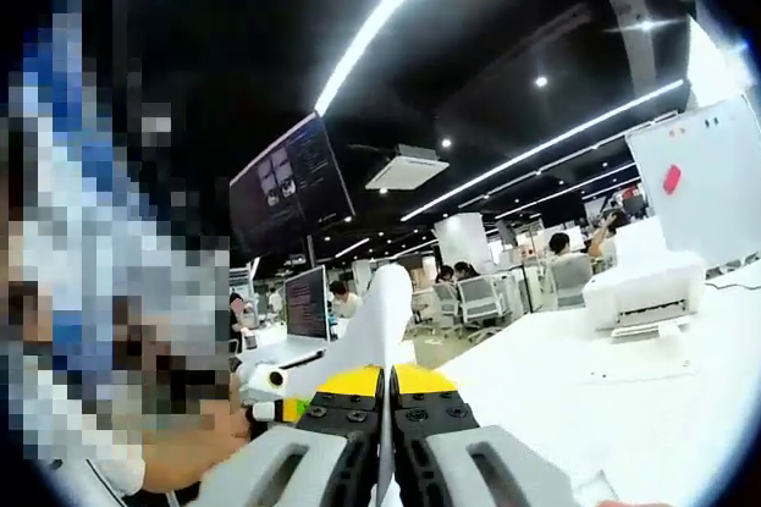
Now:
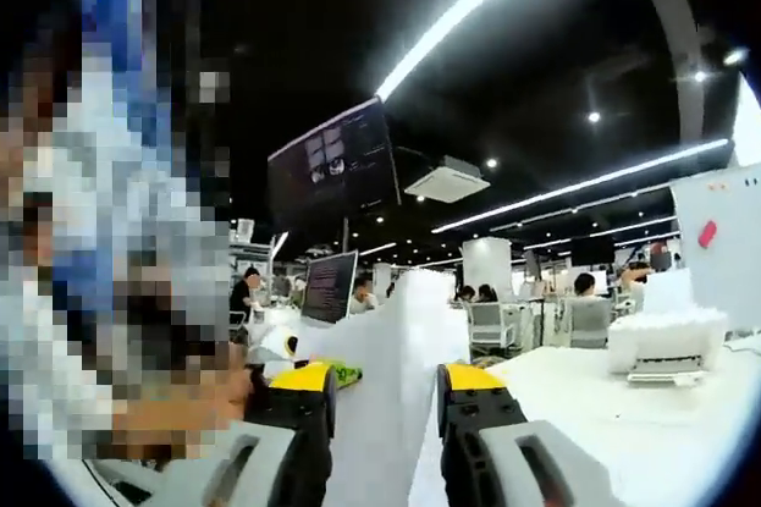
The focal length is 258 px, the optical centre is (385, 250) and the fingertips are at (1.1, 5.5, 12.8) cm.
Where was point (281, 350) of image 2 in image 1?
[266, 385]
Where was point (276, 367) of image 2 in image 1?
[260, 408]
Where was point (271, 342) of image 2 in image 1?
[255, 381]
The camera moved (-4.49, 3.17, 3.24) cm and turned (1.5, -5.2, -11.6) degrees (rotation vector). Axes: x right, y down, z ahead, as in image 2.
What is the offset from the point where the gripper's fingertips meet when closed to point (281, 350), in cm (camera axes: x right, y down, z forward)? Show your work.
Match in image 1: (266, 385)
Lens distortion: too large to triangulate
Depth by eye ≈ 27.3 cm
Right of the camera ≈ -12.4 cm
Down from the camera ≈ 11.9 cm
From the fingertips = (right, down, depth) - fingertips = (-12.4, 11.9, 27.3) - (1.1, 5.5, 12.8) = (-13.5, 6.4, 14.5) cm
Would the fingertips close on that exact spot? no
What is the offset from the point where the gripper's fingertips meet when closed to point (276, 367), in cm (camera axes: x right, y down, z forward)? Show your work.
Match in image 1: (260, 408)
Lens distortion: too large to triangulate
Depth by eye ≈ 20.9 cm
Right of the camera ≈ -10.3 cm
Down from the camera ≈ 11.0 cm
From the fingertips = (right, down, depth) - fingertips = (-10.3, 11.0, 20.9) - (1.1, 5.5, 12.8) = (-11.4, 5.5, 8.1) cm
Would the fingertips close on that exact spot? no
